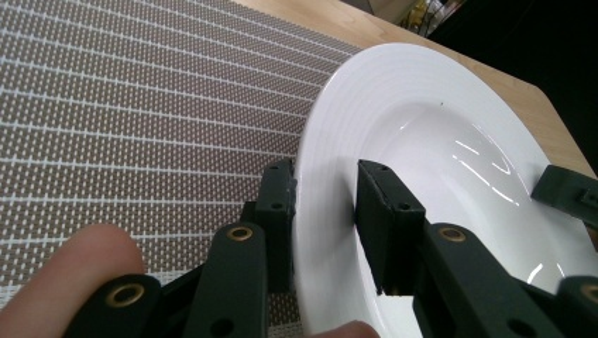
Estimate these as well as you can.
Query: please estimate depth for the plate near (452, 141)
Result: Its depth is about 0.18 metres.
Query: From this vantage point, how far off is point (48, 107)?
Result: 0.11 metres or so.
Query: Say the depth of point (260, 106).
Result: 0.16 metres.
